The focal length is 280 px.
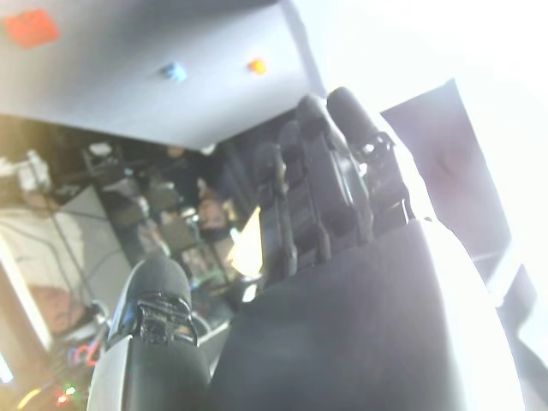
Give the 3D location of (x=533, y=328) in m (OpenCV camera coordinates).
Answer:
(0.439, 0.201, 0.503)

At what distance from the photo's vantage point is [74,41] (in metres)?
0.27

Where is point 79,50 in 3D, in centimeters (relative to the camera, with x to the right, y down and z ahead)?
(-22.2, -17.4, 28.6)

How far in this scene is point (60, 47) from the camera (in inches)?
10.68

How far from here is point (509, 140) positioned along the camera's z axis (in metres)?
0.46

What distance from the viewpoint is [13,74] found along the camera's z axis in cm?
27.7

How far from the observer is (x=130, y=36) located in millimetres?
295

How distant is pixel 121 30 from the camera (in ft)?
0.93

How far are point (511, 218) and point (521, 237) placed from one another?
0.04m

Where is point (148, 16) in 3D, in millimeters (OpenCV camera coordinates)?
(-146, -204, 279)

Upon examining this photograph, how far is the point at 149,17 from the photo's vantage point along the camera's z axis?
0.28m

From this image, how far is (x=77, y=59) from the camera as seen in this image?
29.6 centimetres

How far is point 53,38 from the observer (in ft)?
0.84
